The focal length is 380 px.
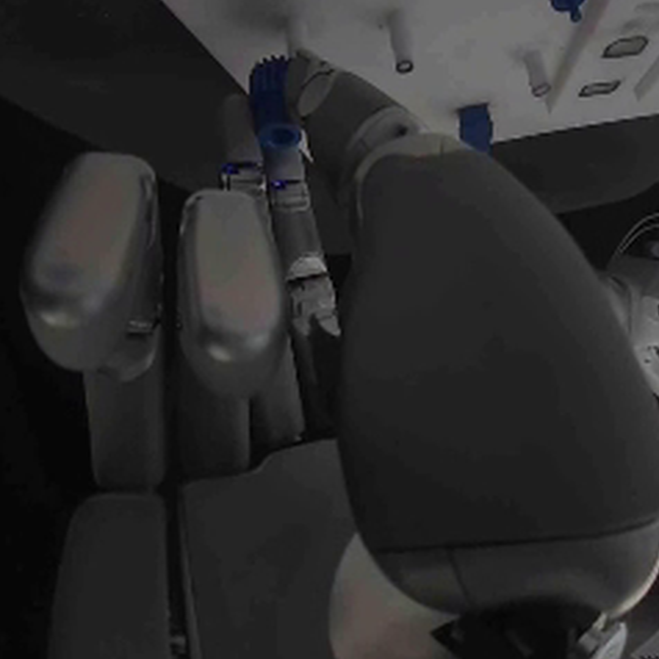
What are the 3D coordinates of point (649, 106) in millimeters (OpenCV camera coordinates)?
(228, -114, 180)

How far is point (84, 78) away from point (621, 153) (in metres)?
0.442

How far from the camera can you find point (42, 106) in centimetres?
13.9

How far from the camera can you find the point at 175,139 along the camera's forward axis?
0.193 meters

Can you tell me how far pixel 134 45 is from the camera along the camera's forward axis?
115mm

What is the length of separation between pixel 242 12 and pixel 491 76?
12.6 centimetres

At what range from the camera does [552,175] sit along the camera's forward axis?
33.9 centimetres

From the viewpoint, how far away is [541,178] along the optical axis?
0.345 m

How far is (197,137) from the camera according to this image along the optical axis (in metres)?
0.194

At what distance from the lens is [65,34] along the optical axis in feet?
0.332

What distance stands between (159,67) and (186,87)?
17mm

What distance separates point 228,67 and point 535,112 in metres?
0.188

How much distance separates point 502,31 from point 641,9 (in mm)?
63

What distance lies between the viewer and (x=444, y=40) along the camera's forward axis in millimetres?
130

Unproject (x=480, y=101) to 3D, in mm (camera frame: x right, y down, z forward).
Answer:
(85, -101, 181)

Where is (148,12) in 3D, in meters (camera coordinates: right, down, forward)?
(-0.066, -0.083, 0.101)

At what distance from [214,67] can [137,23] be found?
0.039 meters

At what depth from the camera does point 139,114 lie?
0.535 ft
